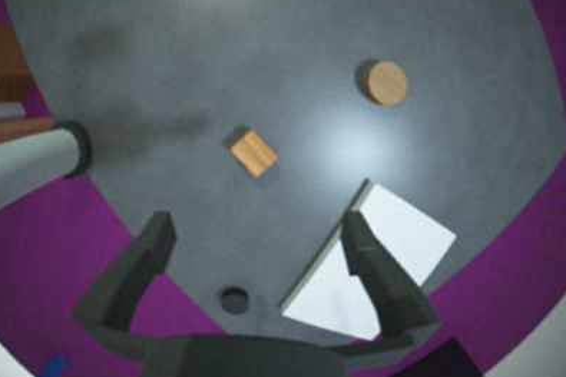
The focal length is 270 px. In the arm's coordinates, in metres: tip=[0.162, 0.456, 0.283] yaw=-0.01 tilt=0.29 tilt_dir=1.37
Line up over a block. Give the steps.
Block: pixel (254, 152)
Spot straight below the gripper: (257, 158)
Offset right in the picture ≈ -0.004 m
Offset up in the picture ≈ 0.008 m
Picture right, in the arm's axes = (cos(yaw), sin(yaw)) = (cos(-0.01), sin(-0.01)) = (1.000, -0.010)
Picture up, in the arm's axes = (-sin(yaw), cos(yaw)) = (0.010, 1.000)
Move = offset right · picture right + offset up · picture up = -0.004 · (1.000, -0.010) + 0.008 · (0.010, 1.000) = (-0.004, 0.008) m
Target = tip + move = (0.162, 0.456) + (-0.004, 0.008) = (0.158, 0.464) m
Length of the move = √((-0.004)² + 0.008²) = 0.009 m
Lined up before the move (within 0.02 m)? 0.009 < 0.02, so yes
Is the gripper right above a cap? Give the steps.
Cap: pixel (235, 300)
Spot straight below the gripper: (257, 158)
Offset right in the picture ≈ -0.042 m
Offset up in the picture ≈ -0.226 m
Picture right, in the arm's axes = (cos(yaw), sin(yaw)) = (cos(-0.01), sin(-0.01)) = (1.000, -0.010)
Picture up, in the arm's axes = (-sin(yaw), cos(yaw)) = (0.010, 1.000)
Move = offset right · picture right + offset up · picture up = -0.042 · (1.000, -0.010) + (-0.226) · (0.010, 1.000) = (-0.044, -0.226) m
Target = tip + move = (0.162, 0.456) + (-0.044, -0.226) = (0.118, 0.230) m
Length of the move = √((-0.044)² + (-0.226)²) = 0.230 m
Lined up (within 0.02 m)? 0.230 ≥ 0.02, so no
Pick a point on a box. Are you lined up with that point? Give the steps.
Box: pixel (344, 294)
Spot straight below the gripper: (257, 158)
Offset right in the picture ≈ 0.133 m
Offset up in the picture ≈ -0.228 m
Picture right, in the arm's axes = (cos(yaw), sin(yaw)) = (cos(-0.01), sin(-0.01)) = (1.000, -0.010)
Picture up, in the arm's axes = (-sin(yaw), cos(yaw)) = (0.010, 1.000)
Move = offset right · picture right + offset up · picture up = 0.133 · (1.000, -0.010) + (-0.228) · (0.010, 1.000) = (0.131, -0.229) m
Target = tip + move = (0.162, 0.456) + (0.131, -0.229) = (0.293, 0.227) m
Length of the move = √(0.131² + (-0.229)²) = 0.264 m
Lined up (within 0.02 m)? 0.264 ≥ 0.02, so no
